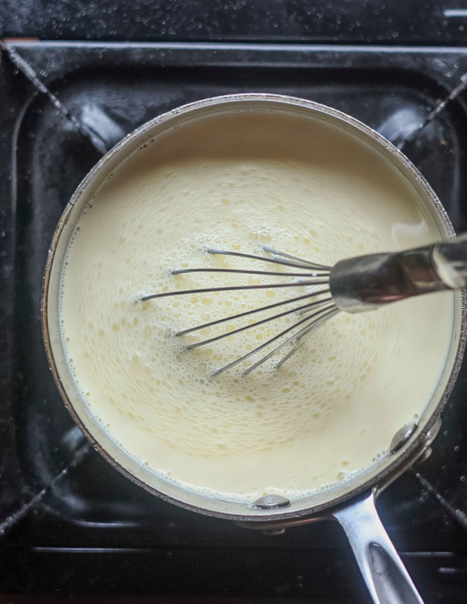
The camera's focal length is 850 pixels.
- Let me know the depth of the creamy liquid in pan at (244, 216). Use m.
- Close to 0.368 m.
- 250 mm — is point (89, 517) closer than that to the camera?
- no
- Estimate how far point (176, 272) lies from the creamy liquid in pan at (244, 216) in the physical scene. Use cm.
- roughly 3.9 cm
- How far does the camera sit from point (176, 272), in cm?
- The depth is 36.2 cm.
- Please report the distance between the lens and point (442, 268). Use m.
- Close to 0.268 m.
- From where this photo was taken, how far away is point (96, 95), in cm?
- Somewhere near 40.8 cm.
